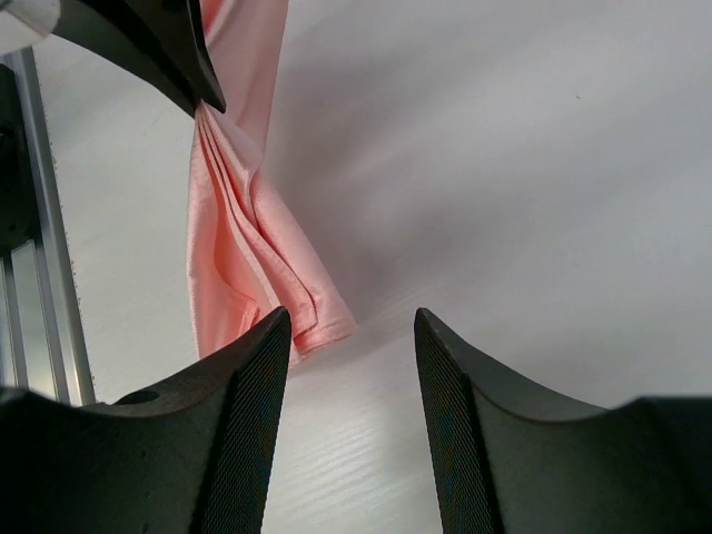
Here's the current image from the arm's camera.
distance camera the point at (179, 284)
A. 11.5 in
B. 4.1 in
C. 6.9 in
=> A. 11.5 in
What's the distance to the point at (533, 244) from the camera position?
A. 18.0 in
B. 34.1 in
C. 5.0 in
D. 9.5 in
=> D. 9.5 in
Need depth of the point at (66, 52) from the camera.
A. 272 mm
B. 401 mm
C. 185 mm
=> B. 401 mm
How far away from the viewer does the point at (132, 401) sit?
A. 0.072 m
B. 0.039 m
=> A. 0.072 m
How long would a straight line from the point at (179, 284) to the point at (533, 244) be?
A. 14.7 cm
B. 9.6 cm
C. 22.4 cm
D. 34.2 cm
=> C. 22.4 cm
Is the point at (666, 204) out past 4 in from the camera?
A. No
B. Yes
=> B. Yes
